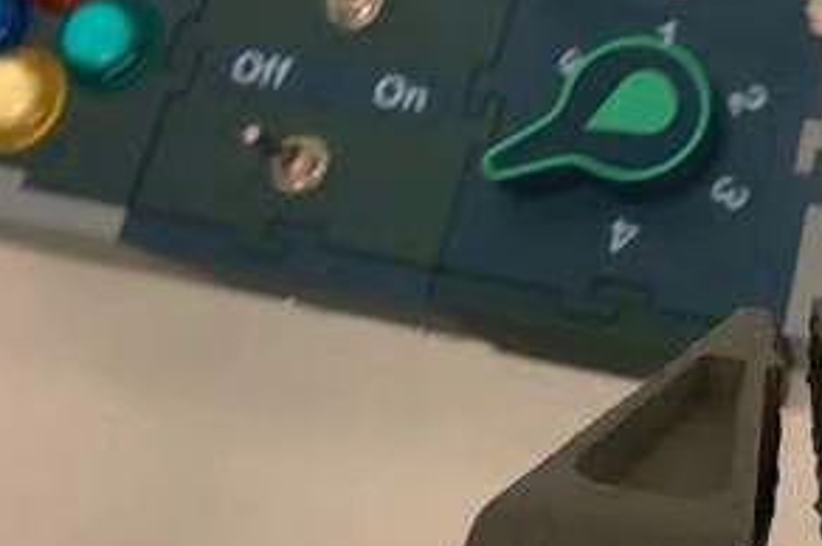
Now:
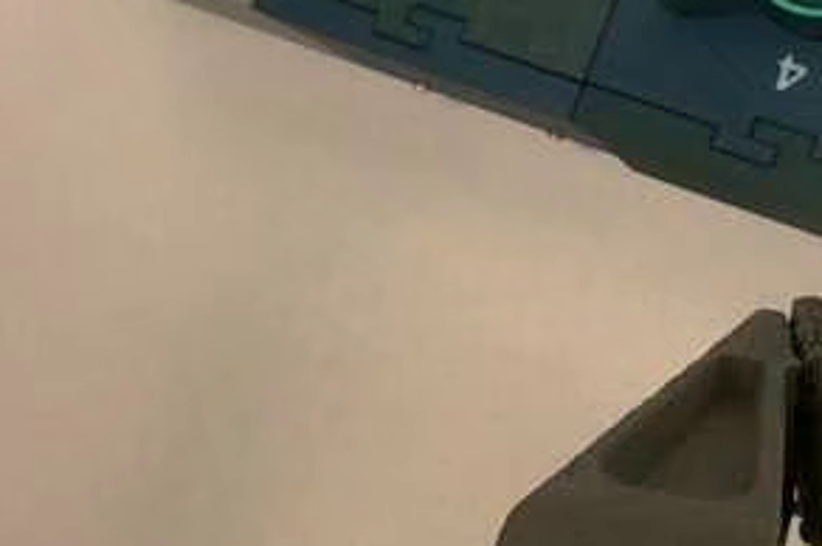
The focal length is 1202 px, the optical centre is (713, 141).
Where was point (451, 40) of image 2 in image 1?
[311, 247]
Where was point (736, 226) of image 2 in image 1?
[604, 392]
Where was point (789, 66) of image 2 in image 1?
[620, 228]
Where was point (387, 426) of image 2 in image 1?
out of view
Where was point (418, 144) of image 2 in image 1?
[293, 358]
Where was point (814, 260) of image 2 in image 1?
hidden
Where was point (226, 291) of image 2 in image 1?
[111, 530]
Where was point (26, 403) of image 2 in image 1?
out of view
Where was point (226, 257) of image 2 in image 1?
[109, 496]
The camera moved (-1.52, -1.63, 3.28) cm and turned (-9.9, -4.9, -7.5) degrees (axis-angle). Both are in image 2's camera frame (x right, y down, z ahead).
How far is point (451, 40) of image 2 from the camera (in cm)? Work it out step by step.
Match in image 1: (311, 247)
Lens distortion: small
Corrected for the turn = (311, 247) rotated by (9.9, 4.9, 7.5) degrees = (425, -7)
Parallax in y = -7 - 40 = -47 px
Pixels from centre = -7 - 141 = -148 px
Depth = (focal length * move down - pixels from centre * move ahead) / parallax = (1202 * (-1.63) - (-148) * 3.28) / (-47) = (-1959.26 - (-485.44)) / (-47) = -1473.82 / (-47) = 31.4 cm
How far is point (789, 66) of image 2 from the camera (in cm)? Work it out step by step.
Match in image 1: (620, 228)
Lens distortion: small
Corrected for the turn = (620, 228) rotated by (9.9, 4.9, 7.5) degrees = (726, 14)
Parallax in x = 726 - 789 = -63 px
Pixels from centre = 726 - 713 = 13 px
Depth = (focal length * move right - pixels from centre * move ahead) / parallax = (1202 * (-1.52) - 13 * 3.28) / (-63) = (-1827.04 - 42.64) / (-63) = -1869.68 / (-63) = 29.7 cm
